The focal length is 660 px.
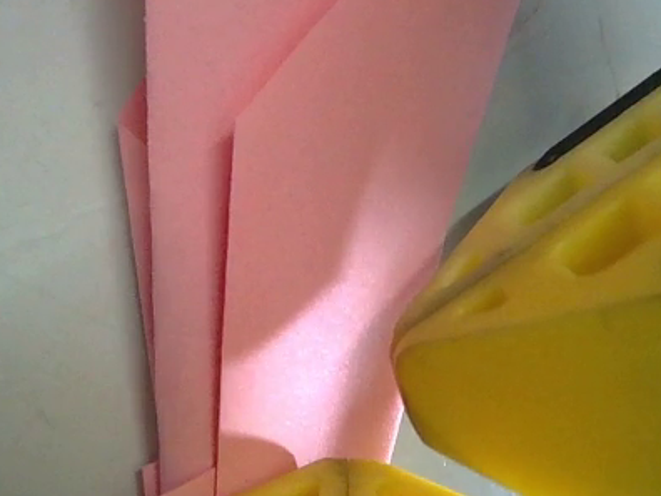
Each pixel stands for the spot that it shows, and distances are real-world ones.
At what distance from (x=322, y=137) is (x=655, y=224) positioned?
45mm

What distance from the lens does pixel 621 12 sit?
14.6cm

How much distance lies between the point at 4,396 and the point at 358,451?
0.172 feet

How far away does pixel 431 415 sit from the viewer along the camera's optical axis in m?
0.08

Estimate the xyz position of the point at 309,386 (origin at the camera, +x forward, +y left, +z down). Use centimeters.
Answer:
(9.3, 0.3, 2.0)

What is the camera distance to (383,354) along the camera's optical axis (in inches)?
4.05

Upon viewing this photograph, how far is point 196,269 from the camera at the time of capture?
0.264 ft

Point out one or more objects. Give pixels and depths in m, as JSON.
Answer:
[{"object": "folded salmon paper", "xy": [304, 186], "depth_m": 0.091}]

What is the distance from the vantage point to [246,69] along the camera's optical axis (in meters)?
0.08

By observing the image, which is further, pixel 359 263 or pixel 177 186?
pixel 359 263

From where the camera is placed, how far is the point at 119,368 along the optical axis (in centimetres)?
7.6

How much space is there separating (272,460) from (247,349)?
0.02m

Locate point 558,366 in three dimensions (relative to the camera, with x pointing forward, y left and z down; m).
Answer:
(0.062, -0.022, 0.011)

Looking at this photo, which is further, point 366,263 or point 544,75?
point 544,75

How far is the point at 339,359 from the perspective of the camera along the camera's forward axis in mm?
97

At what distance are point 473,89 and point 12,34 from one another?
7.4cm

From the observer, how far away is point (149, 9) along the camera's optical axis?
7.5 centimetres

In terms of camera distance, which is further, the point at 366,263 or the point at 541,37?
the point at 541,37
